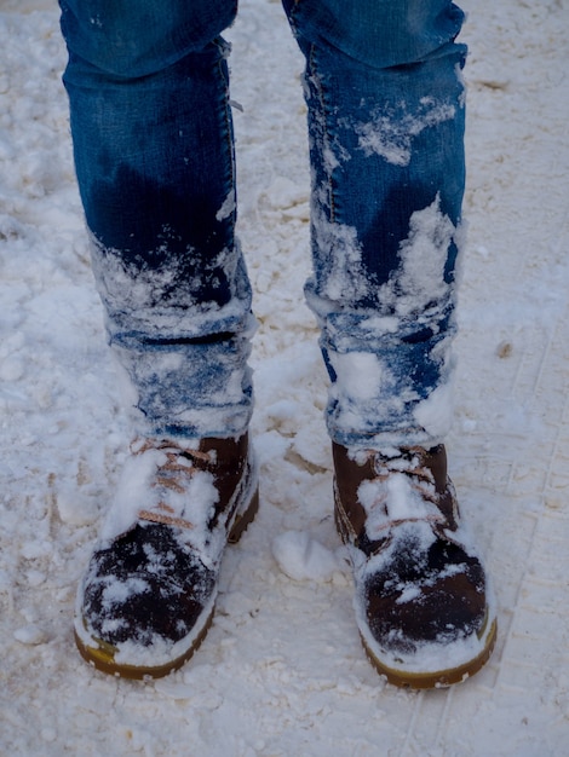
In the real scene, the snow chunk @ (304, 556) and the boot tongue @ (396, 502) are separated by 4.3 inches, point to point.
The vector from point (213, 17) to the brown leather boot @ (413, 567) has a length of 18.9 inches.
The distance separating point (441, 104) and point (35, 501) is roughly 21.6 inches.
